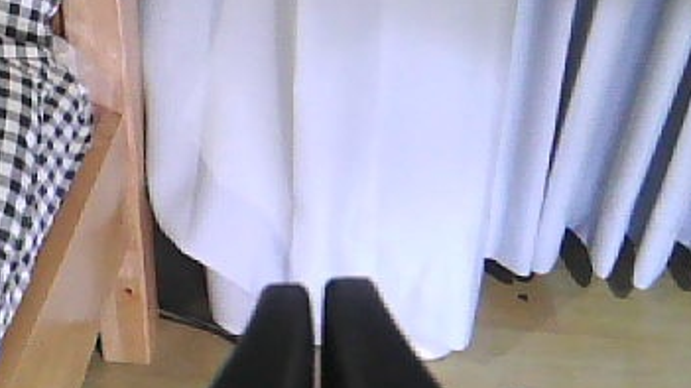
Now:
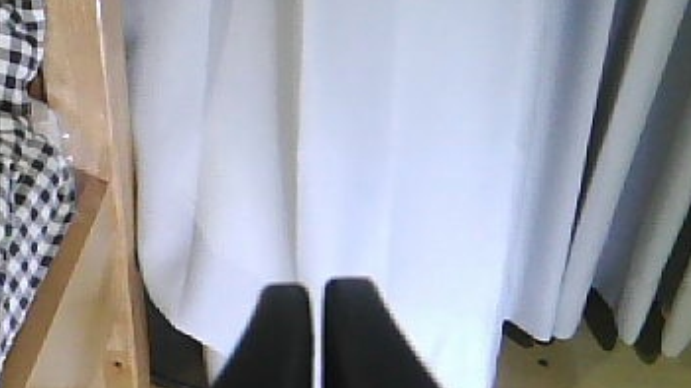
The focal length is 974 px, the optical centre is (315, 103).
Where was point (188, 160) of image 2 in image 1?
[193, 97]
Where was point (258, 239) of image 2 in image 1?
[259, 171]
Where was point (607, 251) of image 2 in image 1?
[581, 192]
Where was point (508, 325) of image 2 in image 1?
[490, 263]
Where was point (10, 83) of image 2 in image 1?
[35, 17]
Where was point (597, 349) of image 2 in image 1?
[573, 284]
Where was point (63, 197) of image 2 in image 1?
[83, 121]
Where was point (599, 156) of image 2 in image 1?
[571, 99]
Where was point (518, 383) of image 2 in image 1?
[499, 314]
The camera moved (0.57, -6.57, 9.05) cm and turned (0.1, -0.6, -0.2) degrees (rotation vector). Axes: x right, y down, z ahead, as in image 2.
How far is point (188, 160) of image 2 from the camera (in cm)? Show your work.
Match in image 1: (193, 97)
Lens distortion: small
Without the rotation = (193, 97) rotated by (-0.1, 0.6, 0.2) degrees = (203, 98)
Disparity in y = 98 - 160 = -62 px
Pixels from centre = 98 - 103 = -5 px
Depth = (focal length · move down - pixels from centre · move ahead) / disparity = (974 · (-6.57) - (-5) · 9.05) / (-62) = (-6399.18 - (-45.25)) / (-62) = -6353.93 / (-62) = 102.5 cm
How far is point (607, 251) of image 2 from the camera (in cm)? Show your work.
Match in image 1: (581, 192)
Lens distortion: small
Without the rotation = (581, 192) rotated by (-0.1, 0.6, 0.2) degrees = (592, 195)
Disparity in y = 195 - 251 = -56 px
Pixels from centre = 195 - 103 = 92 px
Depth = (focal length · move down - pixels from centre · move ahead) / disparity = (974 · (-6.57) - 92 · 9.05) / (-56) = (-6399.18 - 832.6) / (-56) = -7231.78 / (-56) = 129.1 cm
